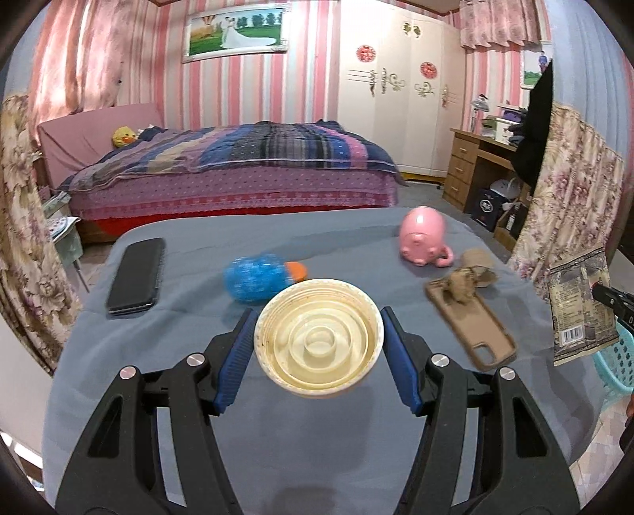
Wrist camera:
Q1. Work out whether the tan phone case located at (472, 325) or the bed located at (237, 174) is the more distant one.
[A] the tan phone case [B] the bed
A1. [B]

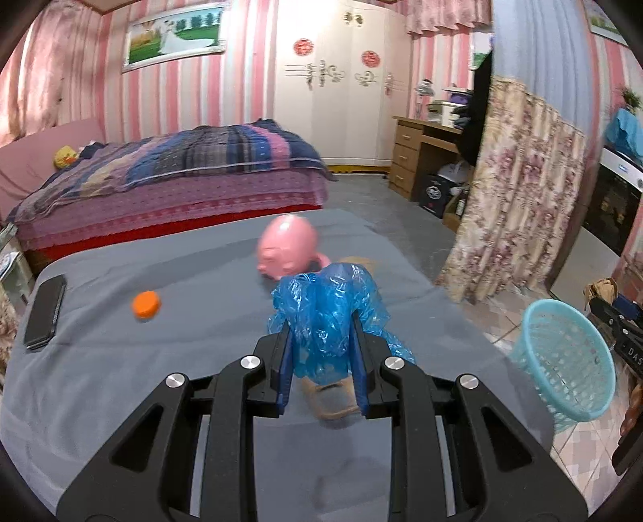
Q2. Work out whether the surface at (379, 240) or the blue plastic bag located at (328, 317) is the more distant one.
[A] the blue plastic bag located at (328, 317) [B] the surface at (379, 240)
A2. [B]

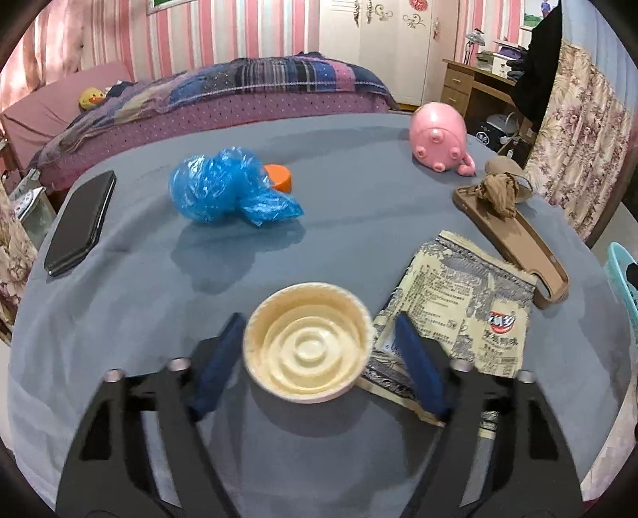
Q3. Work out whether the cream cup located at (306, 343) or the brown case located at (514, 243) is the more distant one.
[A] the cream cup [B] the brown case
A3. [B]

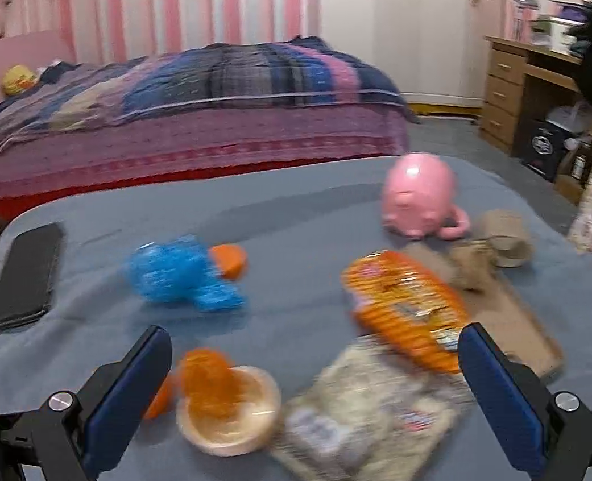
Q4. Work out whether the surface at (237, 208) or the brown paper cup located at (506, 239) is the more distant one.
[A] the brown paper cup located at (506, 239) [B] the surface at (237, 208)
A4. [B]

